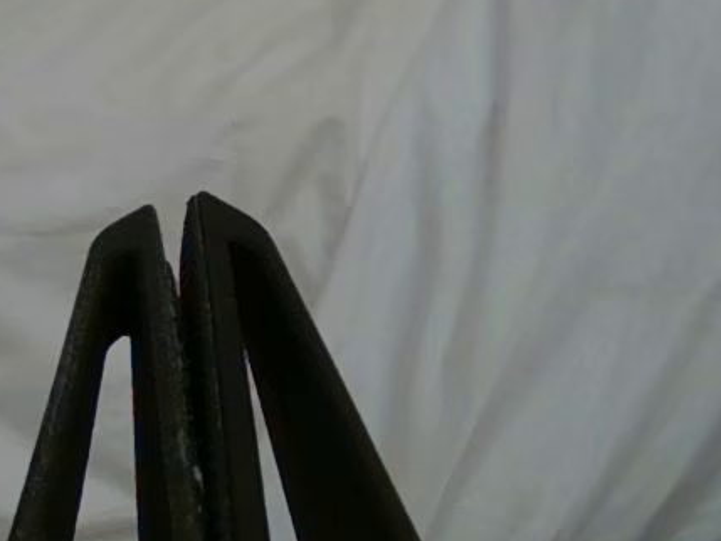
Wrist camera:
Q: The spot at (x=587, y=525) closer than 95 cm to the lens? Answer yes or no.
A: Yes
Q: How far does the camera sit from the spot at (x=701, y=91)? (Unit: centimetres) Roughly is fine.
A: 47 cm
Q: Please report the distance between the lens and the spot at (x=108, y=66). (Unit: centimetres) Roughly is fine.
A: 48 cm
Q: Where along the depth axis is the spot at (x=542, y=52), counting from the camera? (Unit: centimetres) Roughly is fine.
A: 49 cm
Q: Could you estimate how far the spot at (x=543, y=538) is from the camera? (Unit: centimetres) Roughly is fine.
A: 43 cm
Q: Please compute the straight-line distance between the spot at (x=108, y=66) and the spot at (x=14, y=116). (Unit: centimetres) Roughly is fine.
A: 5 cm
Q: Depth of the spot at (x=14, y=116) from the viewer? (Unit: centimetres) Roughly is fine.
A: 46 cm
Q: What's the depth to the spot at (x=328, y=278)? (Unit: centimetres) Roughly is fine.
A: 46 cm
